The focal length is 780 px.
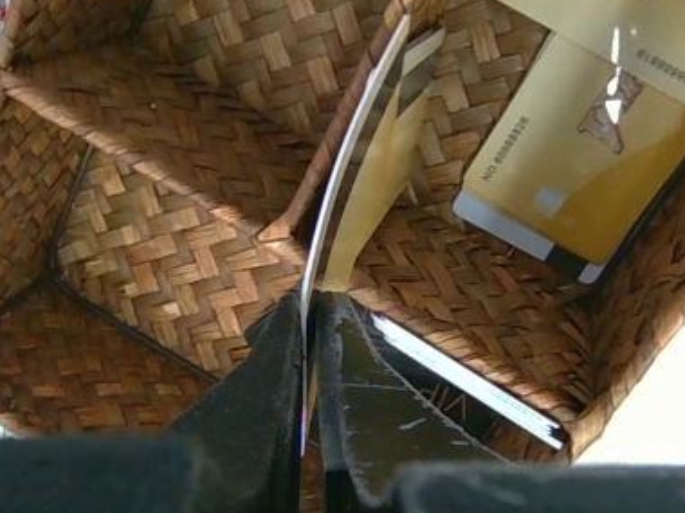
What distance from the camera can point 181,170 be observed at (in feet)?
0.706

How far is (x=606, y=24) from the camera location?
23.4cm

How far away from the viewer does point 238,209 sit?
21.1cm

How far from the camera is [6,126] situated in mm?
232

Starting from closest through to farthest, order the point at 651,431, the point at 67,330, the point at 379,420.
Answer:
the point at 379,420, the point at 651,431, the point at 67,330

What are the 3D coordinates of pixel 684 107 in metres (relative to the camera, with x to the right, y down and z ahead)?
(0.104, -0.046, 0.237)

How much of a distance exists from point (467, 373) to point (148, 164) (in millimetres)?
101

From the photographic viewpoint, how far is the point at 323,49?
0.263 m

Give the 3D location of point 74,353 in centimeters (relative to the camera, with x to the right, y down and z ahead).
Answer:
(-10.4, 3.7, 30.0)

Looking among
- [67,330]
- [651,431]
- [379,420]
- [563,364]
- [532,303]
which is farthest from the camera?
[67,330]

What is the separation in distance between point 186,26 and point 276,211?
0.091 m

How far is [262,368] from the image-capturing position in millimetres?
105

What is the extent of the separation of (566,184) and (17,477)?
0.240 m

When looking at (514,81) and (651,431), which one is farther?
(651,431)

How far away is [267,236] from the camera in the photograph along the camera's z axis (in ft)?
0.675

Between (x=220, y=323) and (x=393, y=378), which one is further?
(x=220, y=323)

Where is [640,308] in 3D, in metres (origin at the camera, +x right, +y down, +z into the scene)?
(0.082, 0.014, 0.218)

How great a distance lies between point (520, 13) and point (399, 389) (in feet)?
0.581

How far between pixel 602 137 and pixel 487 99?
38 mm

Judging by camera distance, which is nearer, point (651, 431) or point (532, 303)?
point (532, 303)

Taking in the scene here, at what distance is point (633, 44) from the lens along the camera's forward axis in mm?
234

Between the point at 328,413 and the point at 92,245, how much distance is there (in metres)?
0.249

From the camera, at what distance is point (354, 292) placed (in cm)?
20.3
